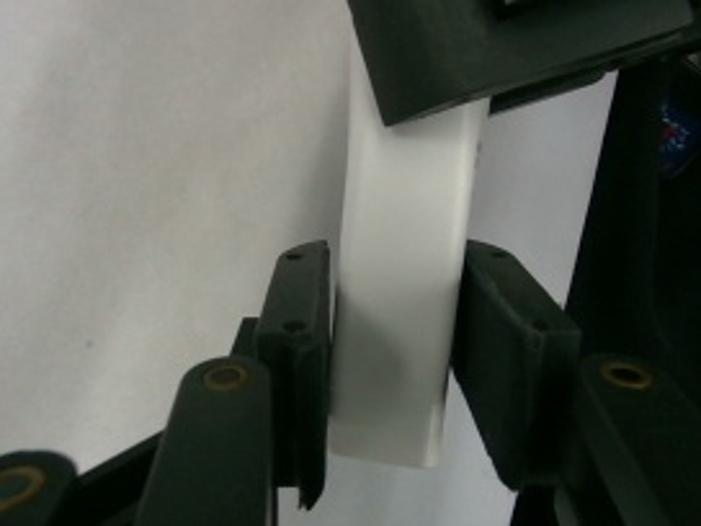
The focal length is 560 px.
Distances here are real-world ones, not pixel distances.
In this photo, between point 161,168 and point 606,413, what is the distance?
4.82 inches

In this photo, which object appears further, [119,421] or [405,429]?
[119,421]

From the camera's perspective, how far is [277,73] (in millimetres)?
158

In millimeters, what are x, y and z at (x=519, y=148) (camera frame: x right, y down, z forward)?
(57, -39, 190)

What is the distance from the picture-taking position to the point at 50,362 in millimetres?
137

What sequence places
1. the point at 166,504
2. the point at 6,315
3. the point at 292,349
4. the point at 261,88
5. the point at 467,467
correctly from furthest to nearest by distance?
the point at 467,467 → the point at 261,88 → the point at 6,315 → the point at 292,349 → the point at 166,504

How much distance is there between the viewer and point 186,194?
0.488 ft

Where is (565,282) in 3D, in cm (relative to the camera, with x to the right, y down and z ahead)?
(7.6, 0.7, 19.7)

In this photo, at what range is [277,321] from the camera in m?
0.078

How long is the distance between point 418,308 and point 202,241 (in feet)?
0.266

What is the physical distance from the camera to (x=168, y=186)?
14.7 cm

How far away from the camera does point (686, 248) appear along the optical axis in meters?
0.270

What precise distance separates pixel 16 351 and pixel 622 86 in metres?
0.240

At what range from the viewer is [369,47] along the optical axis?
0.076 meters

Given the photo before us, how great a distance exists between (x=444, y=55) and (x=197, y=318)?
10.5 centimetres

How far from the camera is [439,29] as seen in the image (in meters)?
0.069

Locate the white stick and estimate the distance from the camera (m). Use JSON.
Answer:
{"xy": [398, 297], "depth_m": 0.089}

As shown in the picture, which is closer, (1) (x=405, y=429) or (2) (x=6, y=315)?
(1) (x=405, y=429)
